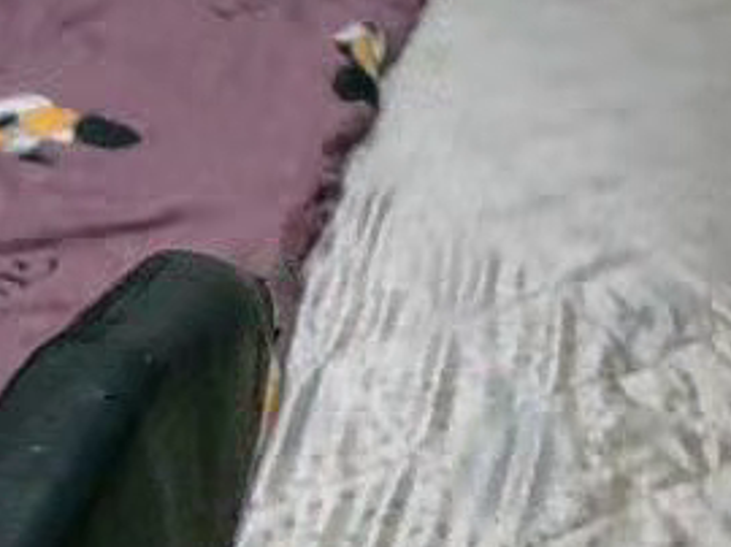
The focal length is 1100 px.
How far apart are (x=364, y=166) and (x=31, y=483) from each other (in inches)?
32.51

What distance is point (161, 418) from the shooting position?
0.256ft

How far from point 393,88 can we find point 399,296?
316 mm

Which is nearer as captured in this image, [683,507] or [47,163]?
[683,507]

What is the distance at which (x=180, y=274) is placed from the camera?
0.321 ft

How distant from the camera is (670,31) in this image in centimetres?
119.7

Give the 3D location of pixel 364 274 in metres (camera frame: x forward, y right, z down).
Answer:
(0.765, 0.001, 0.001)

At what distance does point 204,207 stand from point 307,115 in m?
0.16

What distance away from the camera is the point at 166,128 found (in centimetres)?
86.1

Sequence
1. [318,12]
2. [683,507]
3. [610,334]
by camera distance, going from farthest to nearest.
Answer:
[318,12] → [610,334] → [683,507]

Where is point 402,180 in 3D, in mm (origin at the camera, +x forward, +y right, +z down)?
(872, 30, -74)

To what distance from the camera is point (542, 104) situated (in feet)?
3.32

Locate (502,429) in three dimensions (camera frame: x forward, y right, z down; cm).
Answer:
(65.0, 8.1, 9.2)

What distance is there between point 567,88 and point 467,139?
16.5 cm

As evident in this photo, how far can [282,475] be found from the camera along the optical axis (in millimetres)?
609

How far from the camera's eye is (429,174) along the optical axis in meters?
0.88

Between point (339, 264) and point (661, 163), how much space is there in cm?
33.4

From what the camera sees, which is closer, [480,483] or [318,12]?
[480,483]

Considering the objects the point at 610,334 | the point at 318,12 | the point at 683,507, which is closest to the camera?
the point at 683,507

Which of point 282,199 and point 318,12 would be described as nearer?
point 282,199

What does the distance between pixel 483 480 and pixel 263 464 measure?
0.12 meters

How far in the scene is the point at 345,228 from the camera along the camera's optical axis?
2.661 feet

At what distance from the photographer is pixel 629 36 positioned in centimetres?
116.8
